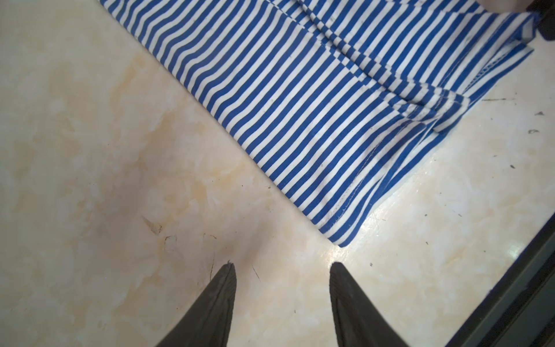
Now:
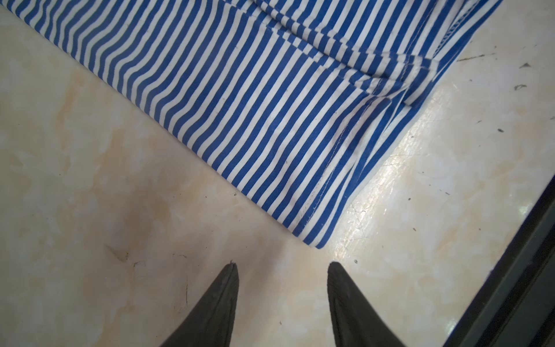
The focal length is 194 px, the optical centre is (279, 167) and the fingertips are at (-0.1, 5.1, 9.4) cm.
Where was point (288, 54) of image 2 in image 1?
[336, 70]
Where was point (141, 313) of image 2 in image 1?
[165, 284]
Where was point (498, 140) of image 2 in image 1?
[509, 175]
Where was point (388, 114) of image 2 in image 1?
[419, 137]
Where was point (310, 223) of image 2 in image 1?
[339, 223]
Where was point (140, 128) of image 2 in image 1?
[190, 114]
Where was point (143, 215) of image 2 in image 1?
[181, 194]
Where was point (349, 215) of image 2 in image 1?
[371, 222]
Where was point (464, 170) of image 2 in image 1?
[477, 196]
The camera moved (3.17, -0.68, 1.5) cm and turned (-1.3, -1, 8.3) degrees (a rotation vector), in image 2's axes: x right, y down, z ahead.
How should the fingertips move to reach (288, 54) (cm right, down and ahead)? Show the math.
In image 1: (336, 70)
Lens distortion: small
Without the rotation = (336, 70) rotated by (1.3, 1, -8.3) degrees = (325, 56)
Shift in x = 325 − 288 = 37 px
Pixels from centre = 325 − 279 = 46 px
Depth = (focal length × move right − pixels from centre × move ahead) ÷ shift = (194 × 3.17 − 46 × 1.5) ÷ 37 = (614.98 − 69) ÷ 37 = 545.98 ÷ 37 = 14.8 cm
Right of the camera ≈ 0.6 cm
Down from the camera ≈ -8.0 cm
Offset = (right, down, depth) − fingertips = (0.6, -8.0, 14.8) − (-0.1, 5.1, 9.4) = (0.7, -13.1, 5.4) cm
Between the fingers? no
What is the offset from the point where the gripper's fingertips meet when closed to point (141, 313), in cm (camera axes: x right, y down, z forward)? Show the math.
In image 1: (165, 284)
Lens distortion: small
Without the rotation = (165, 284) rotated by (1.3, 1, -8.3) degrees = (188, 292)
Shift in x = 188 − 141 = 47 px
Pixels from centre = 188 − 279 = -91 px
Depth = (focal length × move right − pixels from centre × move ahead) ÷ shift = (194 × 3.17 − (-91) × 1.5) ÷ 47 = (614.98 − (-136.5)) ÷ 47 = 751.48 ÷ 47 = 16.0 cm
Right of the camera ≈ -11.4 cm
Down from the camera ≈ 11.3 cm
Offset = (right, down, depth) − fingertips = (-11.4, 11.3, 16.0) − (-0.1, 5.1, 9.4) = (-11.3, 6.2, 6.6) cm
Between the fingers? no
